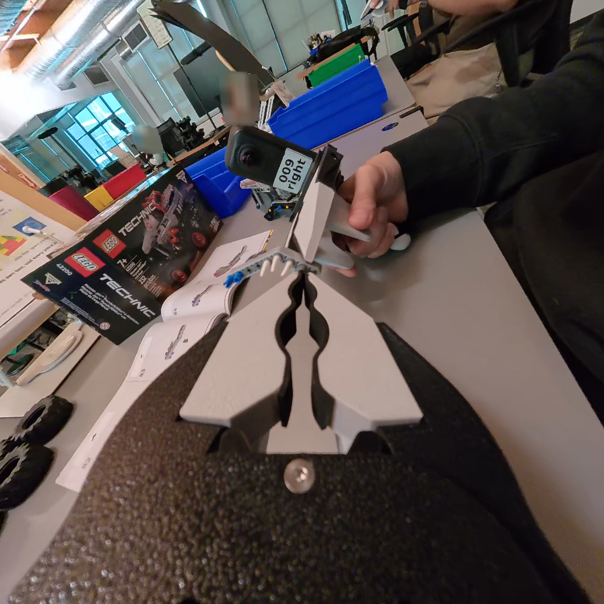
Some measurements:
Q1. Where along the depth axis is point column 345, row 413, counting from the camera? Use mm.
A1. About 67 mm from the camera.

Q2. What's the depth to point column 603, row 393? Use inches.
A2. Close to 5.2 in.

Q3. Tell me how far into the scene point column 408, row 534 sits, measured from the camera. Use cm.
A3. I'd say 4.3 cm.

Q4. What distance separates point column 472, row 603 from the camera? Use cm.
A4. It's roughly 3.7 cm from the lens.

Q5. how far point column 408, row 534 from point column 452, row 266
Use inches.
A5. About 9.1 in, straight-line.

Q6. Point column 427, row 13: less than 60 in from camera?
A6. No.

